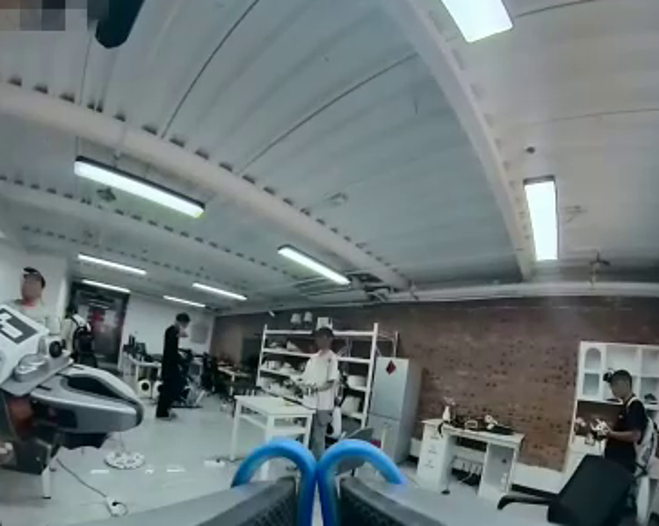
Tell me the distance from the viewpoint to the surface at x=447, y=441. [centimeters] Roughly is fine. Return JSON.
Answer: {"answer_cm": 303}
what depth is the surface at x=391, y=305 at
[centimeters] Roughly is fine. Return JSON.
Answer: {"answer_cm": 514}
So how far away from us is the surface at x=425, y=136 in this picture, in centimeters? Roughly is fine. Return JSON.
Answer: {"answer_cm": 211}
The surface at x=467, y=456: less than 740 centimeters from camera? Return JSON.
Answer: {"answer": true}
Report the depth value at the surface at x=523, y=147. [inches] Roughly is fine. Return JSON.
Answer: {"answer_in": 76}
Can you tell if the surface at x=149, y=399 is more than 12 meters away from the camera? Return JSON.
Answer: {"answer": false}
